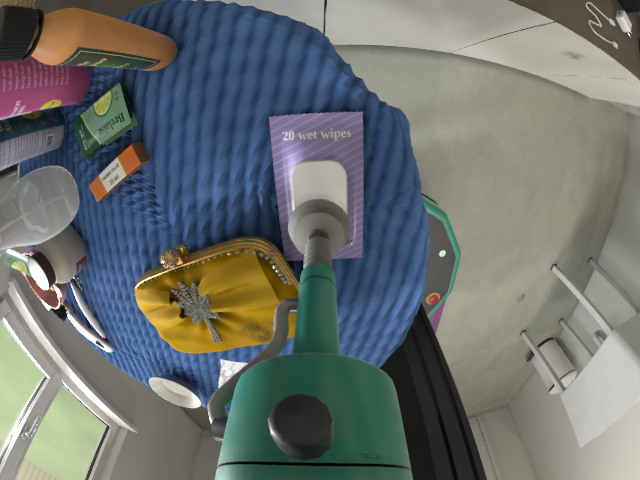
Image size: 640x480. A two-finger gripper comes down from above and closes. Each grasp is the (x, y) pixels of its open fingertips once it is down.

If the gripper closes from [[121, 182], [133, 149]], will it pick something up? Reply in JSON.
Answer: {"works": false, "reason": "too_narrow"}

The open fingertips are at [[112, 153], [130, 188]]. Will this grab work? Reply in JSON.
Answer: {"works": true}

